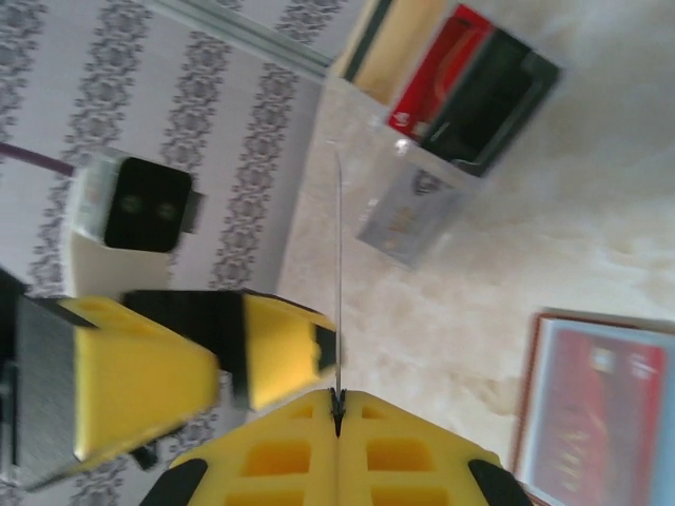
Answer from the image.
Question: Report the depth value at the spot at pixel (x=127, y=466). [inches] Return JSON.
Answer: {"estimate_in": 27.0}

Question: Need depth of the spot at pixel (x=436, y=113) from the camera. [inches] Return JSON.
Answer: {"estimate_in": 11.9}

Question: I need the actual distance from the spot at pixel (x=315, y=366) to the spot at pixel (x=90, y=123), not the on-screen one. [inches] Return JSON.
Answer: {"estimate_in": 25.9}

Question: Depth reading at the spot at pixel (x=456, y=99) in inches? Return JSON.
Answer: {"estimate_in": 11.6}

